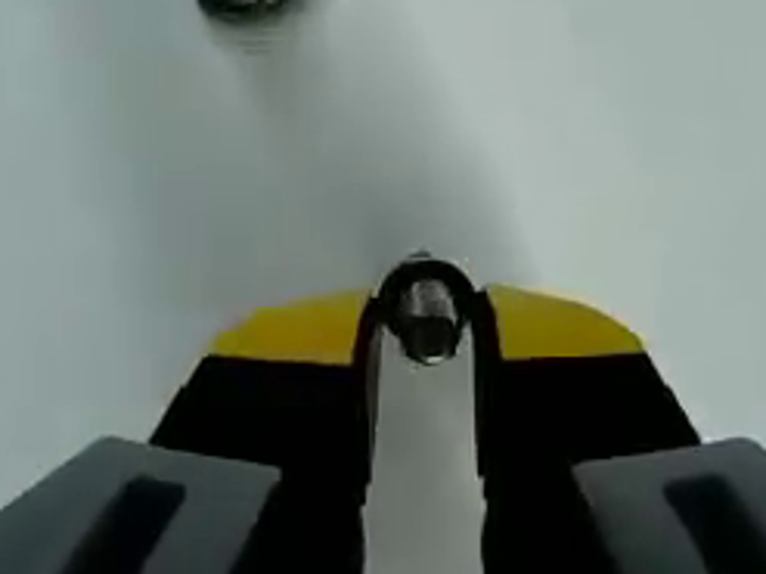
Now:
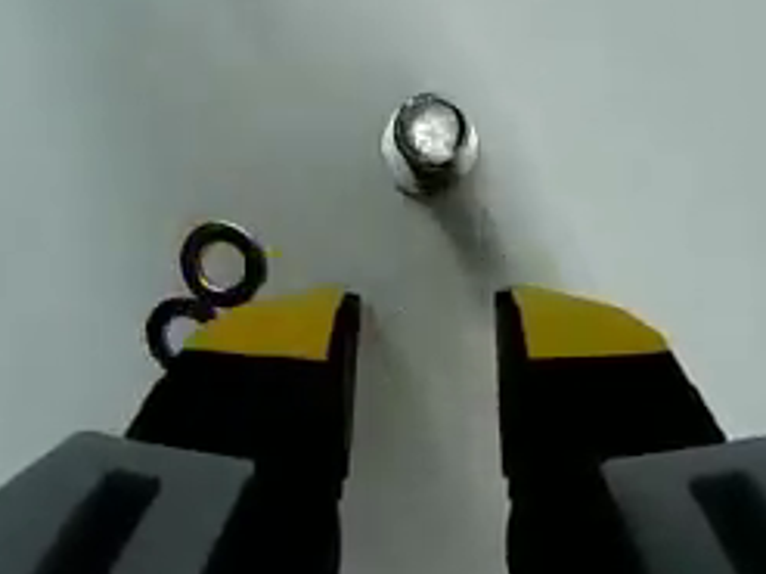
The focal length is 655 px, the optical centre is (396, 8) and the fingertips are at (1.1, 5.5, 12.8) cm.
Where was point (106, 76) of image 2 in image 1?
[155, 195]
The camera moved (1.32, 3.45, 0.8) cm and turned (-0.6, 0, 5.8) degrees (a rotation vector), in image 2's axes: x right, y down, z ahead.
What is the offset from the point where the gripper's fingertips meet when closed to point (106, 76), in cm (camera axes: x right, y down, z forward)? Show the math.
Same point in image 1: (155, 195)
Lens distortion: too large to triangulate
Estimated depth ≈ 14.3 cm
Right of the camera ≈ -6.8 cm
Down from the camera ≈ 1.6 cm
Offset = (right, down, depth) - fingertips = (-6.8, 1.6, 14.3) - (1.1, 5.5, 12.8) = (-7.9, -3.9, 1.5) cm
Between the fingers? no
